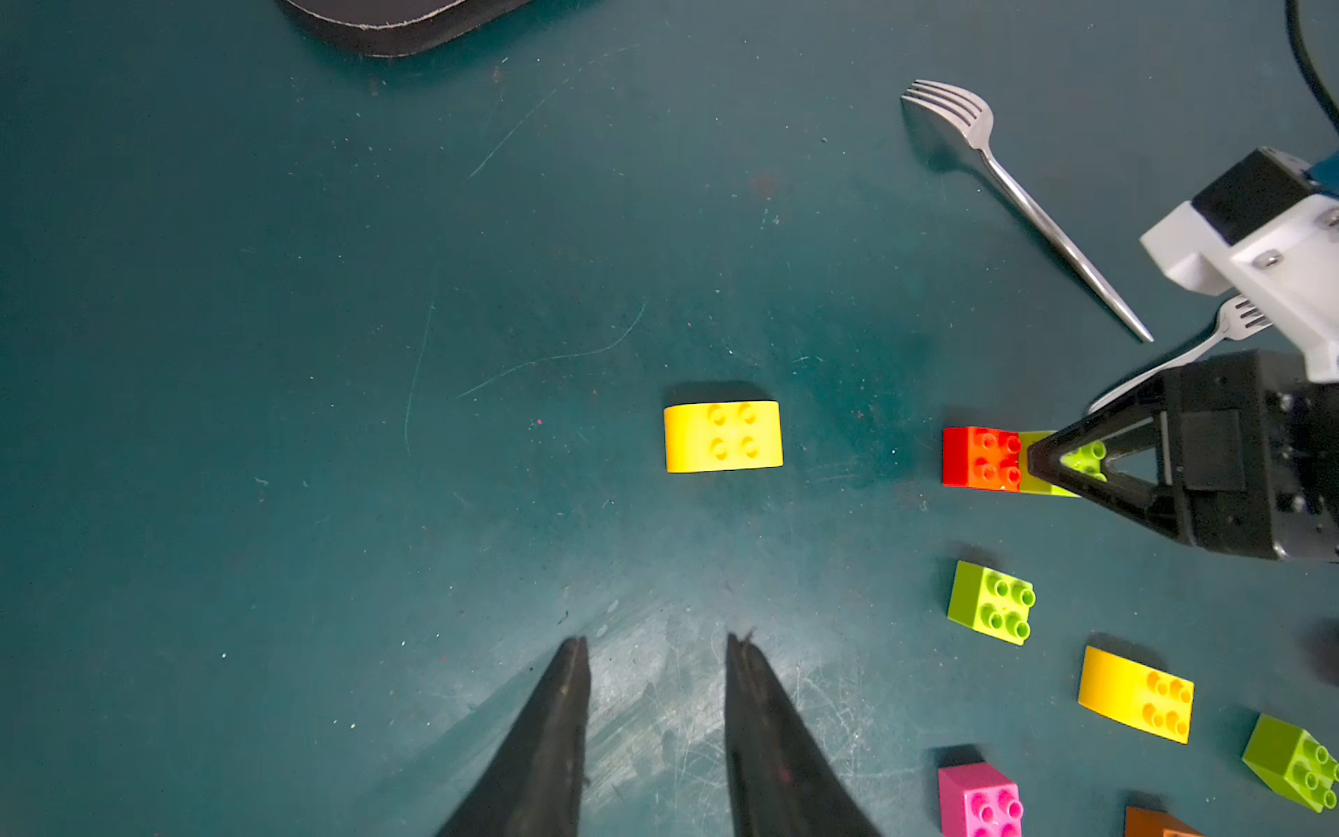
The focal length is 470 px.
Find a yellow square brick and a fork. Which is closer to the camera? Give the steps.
Yellow square brick: pixel (718, 437), depth ≈ 23.5 cm
Fork: pixel (946, 100), depth ≈ 29.1 cm
Comparison: 23.5 < 29.1
Answer: yellow square brick
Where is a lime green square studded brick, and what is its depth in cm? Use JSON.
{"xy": [992, 600], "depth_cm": 25.2}
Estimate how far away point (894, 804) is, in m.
0.250
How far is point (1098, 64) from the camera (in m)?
0.334
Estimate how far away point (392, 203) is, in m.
0.239
